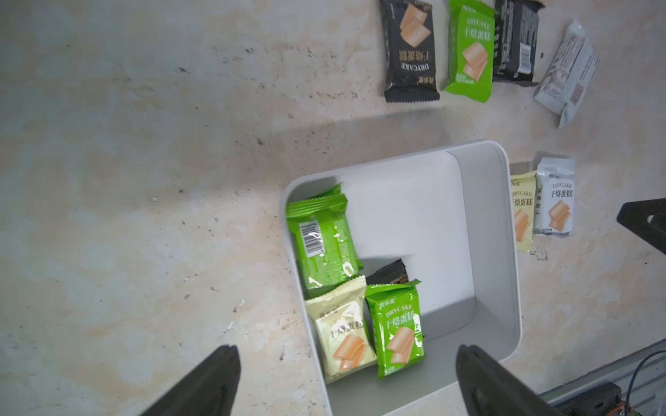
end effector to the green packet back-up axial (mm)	89
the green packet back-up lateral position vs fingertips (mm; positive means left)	9
